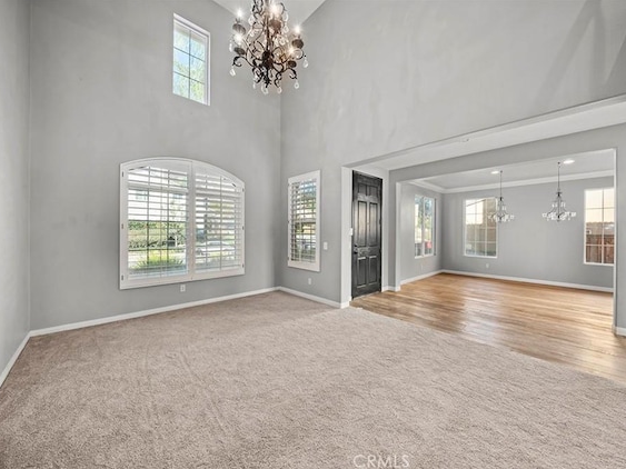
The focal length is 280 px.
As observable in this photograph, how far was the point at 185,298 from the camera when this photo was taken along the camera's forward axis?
482 cm

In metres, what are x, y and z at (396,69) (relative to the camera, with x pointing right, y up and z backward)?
(1.20, 2.36, -3.90)

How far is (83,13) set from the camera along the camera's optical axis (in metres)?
3.96

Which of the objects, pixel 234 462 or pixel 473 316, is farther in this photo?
pixel 473 316

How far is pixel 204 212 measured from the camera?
500 cm

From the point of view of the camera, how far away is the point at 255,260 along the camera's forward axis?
5.73m

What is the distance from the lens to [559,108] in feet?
8.11

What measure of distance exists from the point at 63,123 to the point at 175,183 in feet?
4.82

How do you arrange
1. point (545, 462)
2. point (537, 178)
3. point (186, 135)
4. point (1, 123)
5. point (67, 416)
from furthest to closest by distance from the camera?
1. point (537, 178)
2. point (186, 135)
3. point (1, 123)
4. point (67, 416)
5. point (545, 462)

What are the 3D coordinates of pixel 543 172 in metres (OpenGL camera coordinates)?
(5.54, 1.48, -6.37)

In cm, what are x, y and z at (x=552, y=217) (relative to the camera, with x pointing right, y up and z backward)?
(540, 39, -597)

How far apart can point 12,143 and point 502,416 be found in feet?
16.5

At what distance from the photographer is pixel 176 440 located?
1.77 meters

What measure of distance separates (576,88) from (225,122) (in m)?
5.02

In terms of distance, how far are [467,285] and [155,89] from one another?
309 inches

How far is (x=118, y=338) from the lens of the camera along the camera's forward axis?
11.5 feet

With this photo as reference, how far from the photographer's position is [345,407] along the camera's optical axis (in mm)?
2067

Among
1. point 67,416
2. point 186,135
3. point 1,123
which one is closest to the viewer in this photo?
point 67,416

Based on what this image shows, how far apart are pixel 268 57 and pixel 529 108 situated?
2.75m

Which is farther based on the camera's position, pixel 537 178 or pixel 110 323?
pixel 537 178

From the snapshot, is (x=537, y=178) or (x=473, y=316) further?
(x=537, y=178)

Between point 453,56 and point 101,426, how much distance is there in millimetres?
4832

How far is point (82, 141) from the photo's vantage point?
3941 mm
